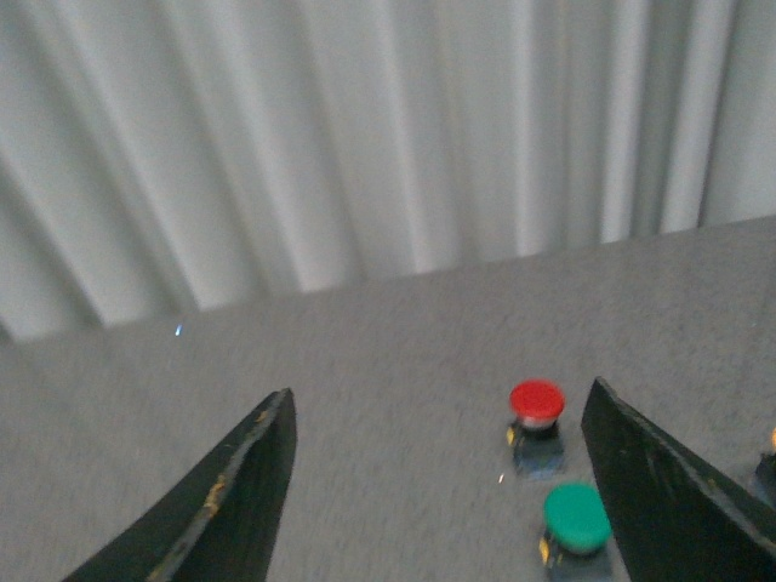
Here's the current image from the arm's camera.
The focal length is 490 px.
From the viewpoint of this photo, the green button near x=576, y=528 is 26.4 cm away.
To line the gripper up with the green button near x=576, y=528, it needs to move 9.4 cm to the right.
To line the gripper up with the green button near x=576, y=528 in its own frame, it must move 17.4 cm down.
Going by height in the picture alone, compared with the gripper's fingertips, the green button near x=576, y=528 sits lower.
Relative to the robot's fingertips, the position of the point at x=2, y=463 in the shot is lower.
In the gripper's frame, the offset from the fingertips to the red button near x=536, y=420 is 9.3 cm to the right, 17.3 cm down and 16.8 cm forward.
